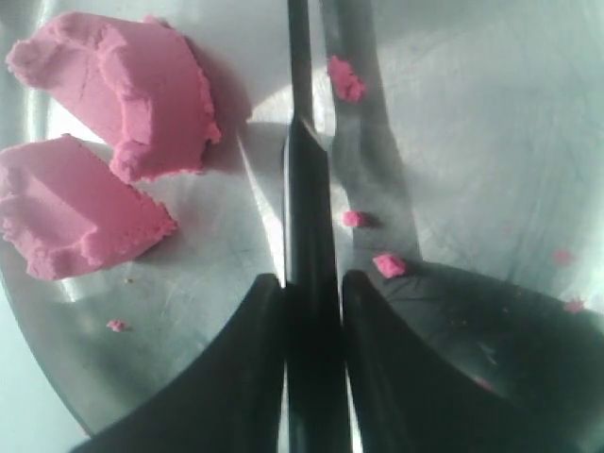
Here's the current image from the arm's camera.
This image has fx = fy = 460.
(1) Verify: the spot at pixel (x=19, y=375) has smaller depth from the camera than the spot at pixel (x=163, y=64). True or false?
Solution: False
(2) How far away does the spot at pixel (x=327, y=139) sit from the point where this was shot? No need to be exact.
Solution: 6 inches
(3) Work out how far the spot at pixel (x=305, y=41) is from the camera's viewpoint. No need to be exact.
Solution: 6 inches
